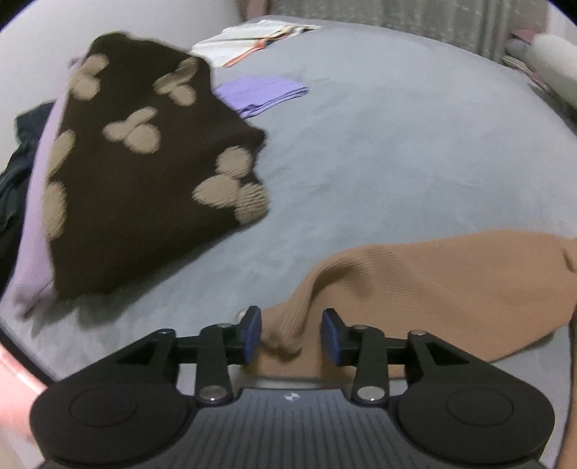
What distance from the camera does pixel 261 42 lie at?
0.623 m

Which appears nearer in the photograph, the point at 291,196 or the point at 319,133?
the point at 291,196

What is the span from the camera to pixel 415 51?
598 millimetres

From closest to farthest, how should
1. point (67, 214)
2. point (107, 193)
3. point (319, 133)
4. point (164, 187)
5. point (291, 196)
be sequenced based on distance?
point (67, 214) → point (107, 193) → point (164, 187) → point (291, 196) → point (319, 133)

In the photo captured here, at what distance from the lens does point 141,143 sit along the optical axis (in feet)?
0.678

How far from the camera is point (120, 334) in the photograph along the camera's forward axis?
0.176 meters

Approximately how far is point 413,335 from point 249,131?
26.0 cm

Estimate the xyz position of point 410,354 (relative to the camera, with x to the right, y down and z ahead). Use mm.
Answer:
(43, 37, 84)

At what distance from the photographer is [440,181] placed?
0.248 metres

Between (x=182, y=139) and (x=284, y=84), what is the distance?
0.252 meters

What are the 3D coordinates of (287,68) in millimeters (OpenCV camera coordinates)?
(-8, -388, 477)

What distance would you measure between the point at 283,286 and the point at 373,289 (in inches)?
2.50

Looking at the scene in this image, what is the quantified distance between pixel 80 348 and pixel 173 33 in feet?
5.862

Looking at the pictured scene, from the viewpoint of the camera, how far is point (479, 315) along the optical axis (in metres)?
0.160

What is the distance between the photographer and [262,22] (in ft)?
2.811

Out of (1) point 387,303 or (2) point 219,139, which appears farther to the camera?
(2) point 219,139

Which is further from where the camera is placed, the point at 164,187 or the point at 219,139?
the point at 219,139

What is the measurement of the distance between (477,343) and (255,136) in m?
0.284

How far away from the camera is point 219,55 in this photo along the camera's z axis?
601 millimetres

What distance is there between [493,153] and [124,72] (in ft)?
1.669

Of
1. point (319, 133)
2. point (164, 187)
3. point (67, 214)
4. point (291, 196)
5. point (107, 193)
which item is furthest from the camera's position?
point (319, 133)

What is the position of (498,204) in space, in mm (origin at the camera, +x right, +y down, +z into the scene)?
(228, -51, 227)

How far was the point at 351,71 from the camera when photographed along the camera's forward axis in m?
0.449
